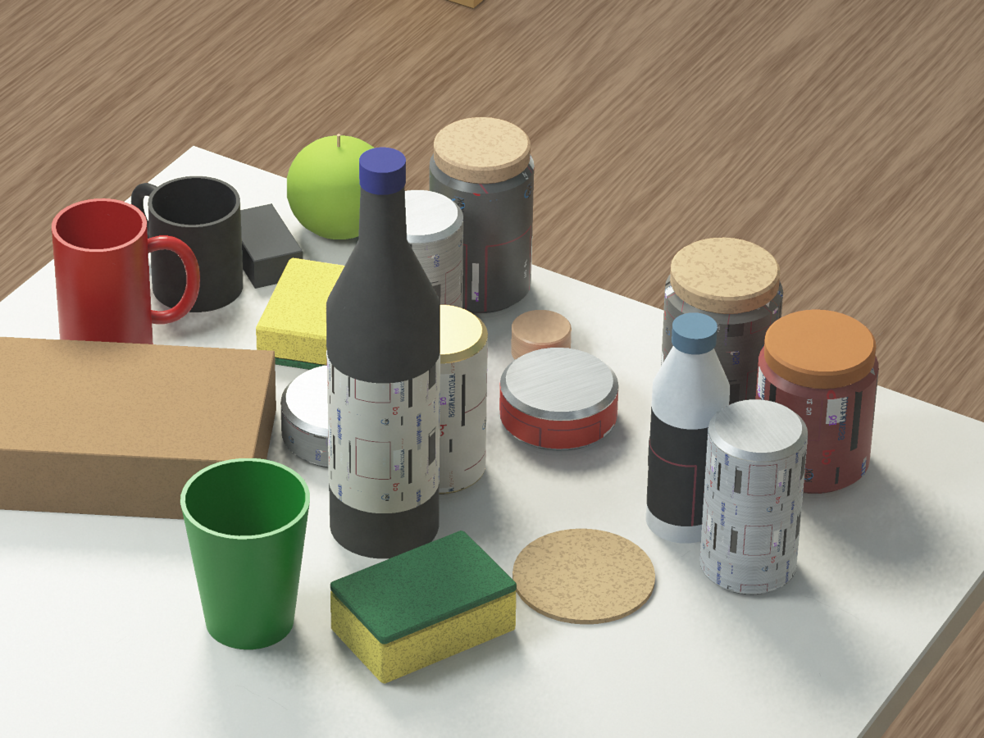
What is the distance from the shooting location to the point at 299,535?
90.35 inches

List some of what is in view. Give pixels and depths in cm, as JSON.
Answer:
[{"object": "mug", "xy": [203, 230], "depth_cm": 260.3}, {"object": "sponge", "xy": [298, 315], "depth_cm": 258.9}]

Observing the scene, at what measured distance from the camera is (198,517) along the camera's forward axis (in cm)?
232.8

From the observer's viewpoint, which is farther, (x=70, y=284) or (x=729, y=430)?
(x=70, y=284)

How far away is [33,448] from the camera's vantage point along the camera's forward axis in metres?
2.422

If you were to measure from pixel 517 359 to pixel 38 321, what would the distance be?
369 millimetres

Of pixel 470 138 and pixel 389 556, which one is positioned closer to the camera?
pixel 389 556

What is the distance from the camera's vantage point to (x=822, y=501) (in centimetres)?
247.4

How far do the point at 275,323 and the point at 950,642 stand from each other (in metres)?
0.551

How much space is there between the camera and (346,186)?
2.676 m

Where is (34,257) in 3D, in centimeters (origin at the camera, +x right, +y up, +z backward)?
(-49.7, 12.2, -383.9)

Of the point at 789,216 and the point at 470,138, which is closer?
the point at 470,138

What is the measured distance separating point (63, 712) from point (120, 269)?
0.379m

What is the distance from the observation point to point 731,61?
418.6 cm

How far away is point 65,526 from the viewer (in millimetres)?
2439

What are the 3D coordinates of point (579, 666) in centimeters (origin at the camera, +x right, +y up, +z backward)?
(5.8, -19.6, -233.0)

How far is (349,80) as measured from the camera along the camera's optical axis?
13.579 ft

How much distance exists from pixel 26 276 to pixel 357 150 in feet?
3.897
